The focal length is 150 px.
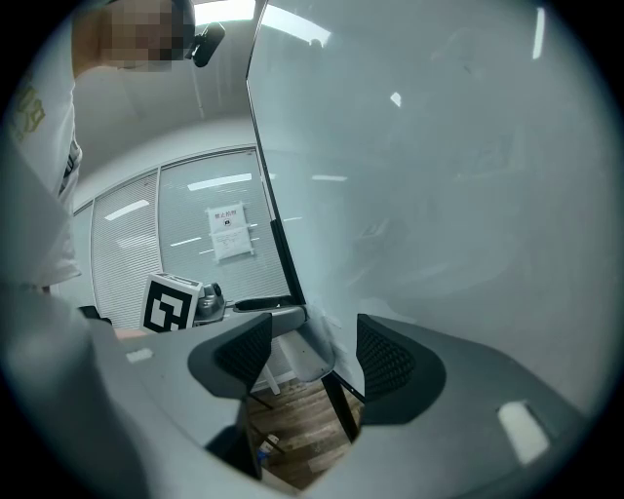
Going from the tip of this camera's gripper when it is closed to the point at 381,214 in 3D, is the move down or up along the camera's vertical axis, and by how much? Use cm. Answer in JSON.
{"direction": "up", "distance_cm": 7.4}

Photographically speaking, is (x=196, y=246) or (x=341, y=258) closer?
(x=341, y=258)

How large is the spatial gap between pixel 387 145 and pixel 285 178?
16.9cm

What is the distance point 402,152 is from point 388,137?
0.013 metres

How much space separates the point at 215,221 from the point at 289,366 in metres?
1.455

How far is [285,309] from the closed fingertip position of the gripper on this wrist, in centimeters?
6.2

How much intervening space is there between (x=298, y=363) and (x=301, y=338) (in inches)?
1.53

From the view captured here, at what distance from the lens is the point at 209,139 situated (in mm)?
1185

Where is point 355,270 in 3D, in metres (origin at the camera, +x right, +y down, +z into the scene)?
(0.037, 0.020, 0.123)

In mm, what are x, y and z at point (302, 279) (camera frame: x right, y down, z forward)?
(-16, 53, 242)

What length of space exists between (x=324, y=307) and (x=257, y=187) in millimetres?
1400

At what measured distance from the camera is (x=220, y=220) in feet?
3.729

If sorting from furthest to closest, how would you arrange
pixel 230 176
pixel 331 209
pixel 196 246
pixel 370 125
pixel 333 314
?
pixel 230 176 → pixel 196 246 → pixel 333 314 → pixel 331 209 → pixel 370 125

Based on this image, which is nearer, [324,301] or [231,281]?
[324,301]

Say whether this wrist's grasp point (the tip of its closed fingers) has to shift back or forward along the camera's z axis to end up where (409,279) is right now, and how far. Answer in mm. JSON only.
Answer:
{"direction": "back", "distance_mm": 27}

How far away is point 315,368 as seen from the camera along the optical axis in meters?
0.171

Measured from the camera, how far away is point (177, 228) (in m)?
1.014

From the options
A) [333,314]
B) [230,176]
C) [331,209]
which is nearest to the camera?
[331,209]

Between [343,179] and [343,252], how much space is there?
0.206ft

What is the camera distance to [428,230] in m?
0.063

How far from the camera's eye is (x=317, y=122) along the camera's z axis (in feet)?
0.366

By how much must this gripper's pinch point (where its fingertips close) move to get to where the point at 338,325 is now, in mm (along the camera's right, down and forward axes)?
(40, 44, 63)

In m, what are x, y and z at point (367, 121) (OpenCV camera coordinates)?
(0.034, -0.079, 0.073)

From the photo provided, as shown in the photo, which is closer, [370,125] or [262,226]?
[370,125]

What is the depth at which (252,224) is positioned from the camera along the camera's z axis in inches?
48.69

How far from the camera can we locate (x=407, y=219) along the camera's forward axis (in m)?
0.073

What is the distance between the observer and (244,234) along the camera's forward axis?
119.0 centimetres
